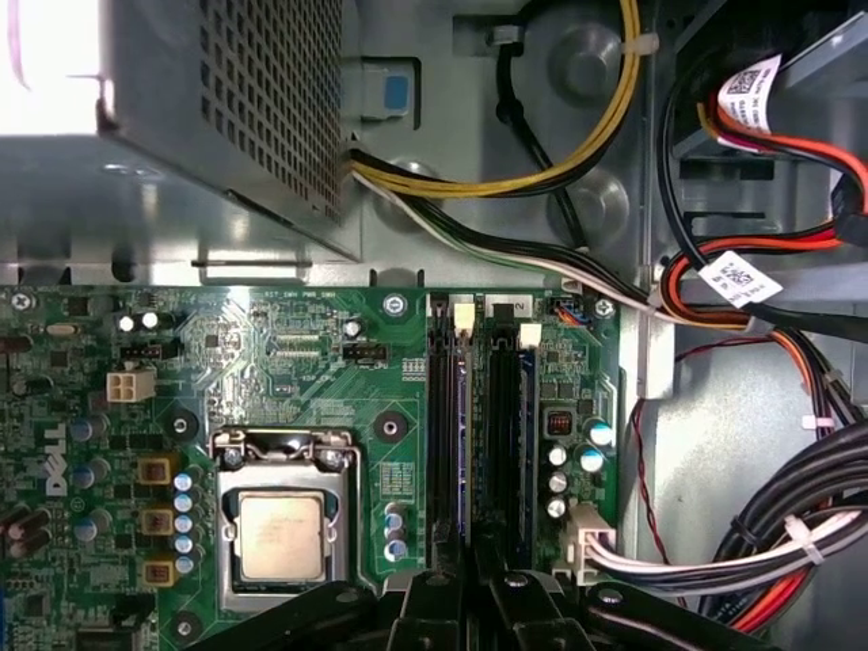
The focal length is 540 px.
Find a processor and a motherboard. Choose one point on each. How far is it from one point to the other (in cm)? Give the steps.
Processor: pixel (281, 533), depth: about 18.7 cm
Motherboard: pixel (292, 341), depth: about 19.0 cm
Difference across the image: about 6.7 cm
Depth difference = 19.0 - 18.7 = 0.3 cm
Total distance = sqrt(difference across the image^2 + depth difference^2) = sqrt(6.7^2 + 0.3^2) = 6.7 cm
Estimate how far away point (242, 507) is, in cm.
18.5
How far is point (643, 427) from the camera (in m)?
0.200
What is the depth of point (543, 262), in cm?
18.4
